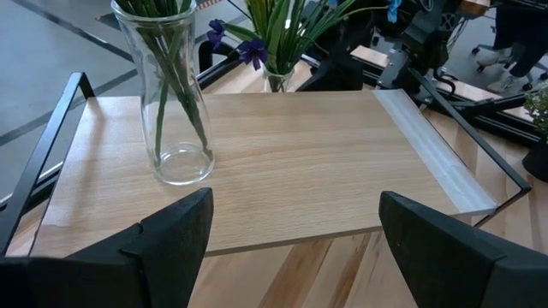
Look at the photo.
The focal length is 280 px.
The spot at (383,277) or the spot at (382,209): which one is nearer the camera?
The spot at (382,209).
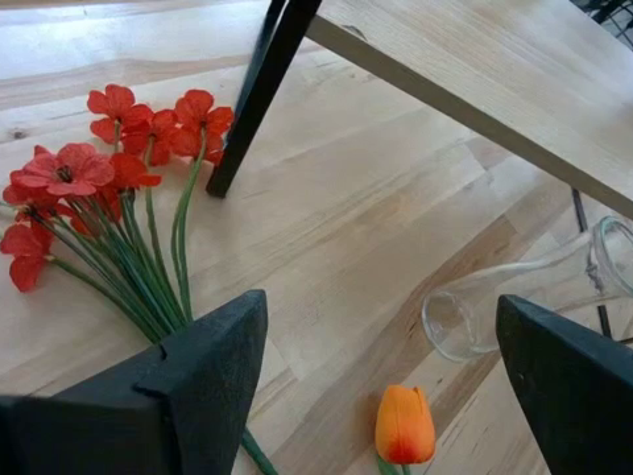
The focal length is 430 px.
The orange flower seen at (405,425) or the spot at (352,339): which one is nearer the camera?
The orange flower seen at (405,425).
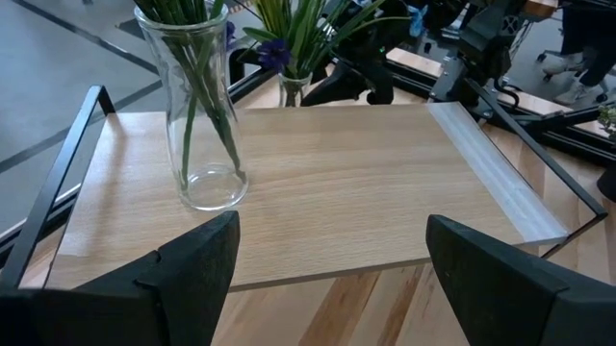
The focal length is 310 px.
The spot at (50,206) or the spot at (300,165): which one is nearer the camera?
The spot at (50,206).
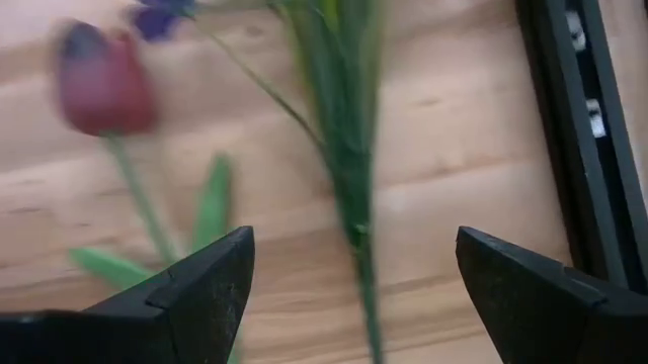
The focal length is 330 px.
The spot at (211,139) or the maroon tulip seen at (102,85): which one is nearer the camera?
The maroon tulip seen at (102,85).
